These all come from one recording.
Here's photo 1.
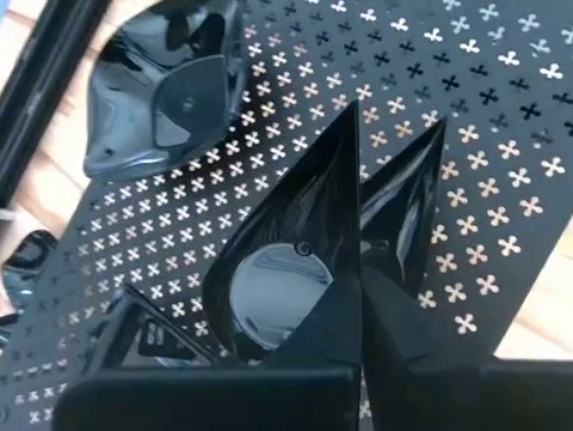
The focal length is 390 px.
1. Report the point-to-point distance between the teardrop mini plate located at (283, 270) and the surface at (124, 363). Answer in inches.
4.1 inches
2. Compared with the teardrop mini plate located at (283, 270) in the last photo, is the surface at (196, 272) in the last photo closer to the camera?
no
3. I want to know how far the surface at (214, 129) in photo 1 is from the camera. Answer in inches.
6.6 inches
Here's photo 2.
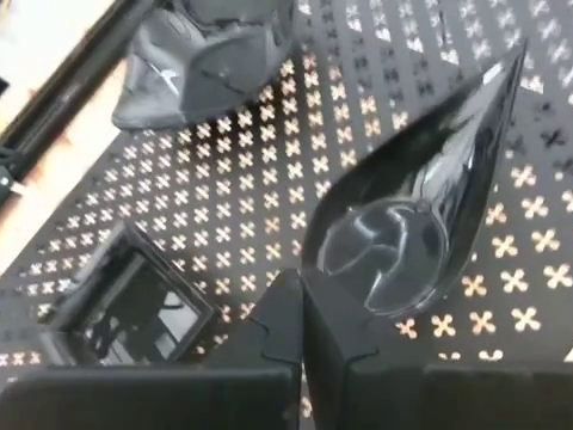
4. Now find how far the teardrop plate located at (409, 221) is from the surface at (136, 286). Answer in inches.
4.3 inches
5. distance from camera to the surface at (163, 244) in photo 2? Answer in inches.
6.9 inches
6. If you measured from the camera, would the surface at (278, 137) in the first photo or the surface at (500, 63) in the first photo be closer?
the surface at (500, 63) in the first photo
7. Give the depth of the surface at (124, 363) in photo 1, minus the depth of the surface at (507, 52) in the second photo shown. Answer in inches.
1.4 inches
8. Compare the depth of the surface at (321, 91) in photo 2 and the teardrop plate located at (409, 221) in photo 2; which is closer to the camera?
the teardrop plate located at (409, 221) in photo 2
